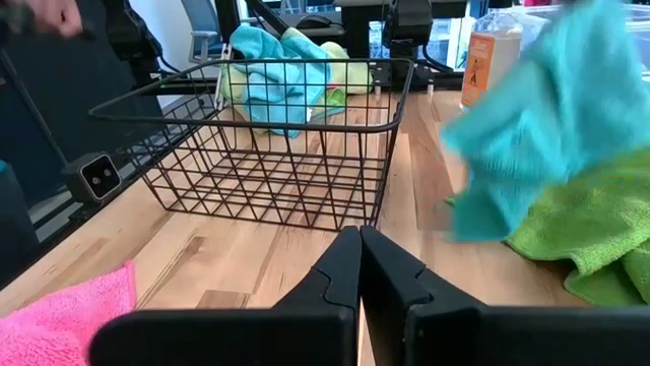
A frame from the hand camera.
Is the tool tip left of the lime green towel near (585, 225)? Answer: yes
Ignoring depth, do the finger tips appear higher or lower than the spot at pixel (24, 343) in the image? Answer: higher
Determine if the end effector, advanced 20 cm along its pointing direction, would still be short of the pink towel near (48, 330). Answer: no
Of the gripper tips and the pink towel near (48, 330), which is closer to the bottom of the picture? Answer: the pink towel near (48, 330)
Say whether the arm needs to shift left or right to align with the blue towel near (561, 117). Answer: right
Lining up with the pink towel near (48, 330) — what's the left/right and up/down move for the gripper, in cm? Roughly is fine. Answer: left 21, down 12
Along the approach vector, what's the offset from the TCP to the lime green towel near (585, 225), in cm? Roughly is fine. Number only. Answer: 15
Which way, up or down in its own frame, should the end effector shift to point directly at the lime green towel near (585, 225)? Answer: down
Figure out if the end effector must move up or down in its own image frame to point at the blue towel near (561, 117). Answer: up
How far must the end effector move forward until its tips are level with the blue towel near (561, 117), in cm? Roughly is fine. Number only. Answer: 15
